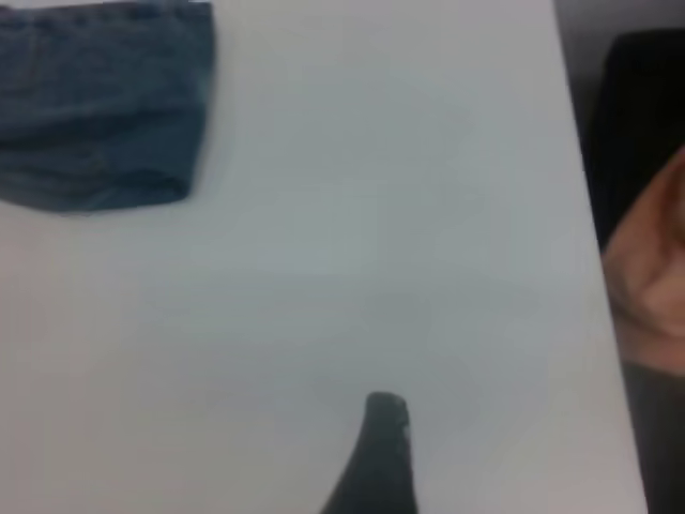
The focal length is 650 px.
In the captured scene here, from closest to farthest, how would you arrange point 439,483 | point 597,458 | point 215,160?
point 439,483 → point 597,458 → point 215,160

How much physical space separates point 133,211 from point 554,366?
32.1 cm

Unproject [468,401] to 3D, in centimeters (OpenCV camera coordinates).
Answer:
(8.4, 8.9, 41.8)

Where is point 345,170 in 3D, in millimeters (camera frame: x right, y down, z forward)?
(7, -73, 517)

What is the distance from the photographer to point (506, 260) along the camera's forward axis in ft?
1.56

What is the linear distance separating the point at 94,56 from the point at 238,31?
13.8 cm

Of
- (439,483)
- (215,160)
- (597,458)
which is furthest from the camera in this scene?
(215,160)

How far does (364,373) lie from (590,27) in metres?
0.55

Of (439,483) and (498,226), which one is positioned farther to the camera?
(498,226)

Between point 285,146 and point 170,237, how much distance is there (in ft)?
0.40

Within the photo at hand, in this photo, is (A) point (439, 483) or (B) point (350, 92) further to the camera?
(B) point (350, 92)

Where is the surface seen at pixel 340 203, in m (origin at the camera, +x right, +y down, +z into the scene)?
(0.003, -0.045, 0.499)

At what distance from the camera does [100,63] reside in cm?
52.0

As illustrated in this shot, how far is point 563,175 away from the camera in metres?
0.52

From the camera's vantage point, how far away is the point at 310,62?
58.2 centimetres

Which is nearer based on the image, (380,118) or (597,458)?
(597,458)

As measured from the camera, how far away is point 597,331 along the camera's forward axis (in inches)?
17.59

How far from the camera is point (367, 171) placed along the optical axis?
0.52 meters

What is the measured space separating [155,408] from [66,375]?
0.209 ft

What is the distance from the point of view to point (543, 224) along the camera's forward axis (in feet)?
1.62

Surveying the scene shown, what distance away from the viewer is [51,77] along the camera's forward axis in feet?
1.67

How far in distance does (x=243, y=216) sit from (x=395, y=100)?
0.570 ft

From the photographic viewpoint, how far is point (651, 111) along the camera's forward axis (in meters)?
0.72
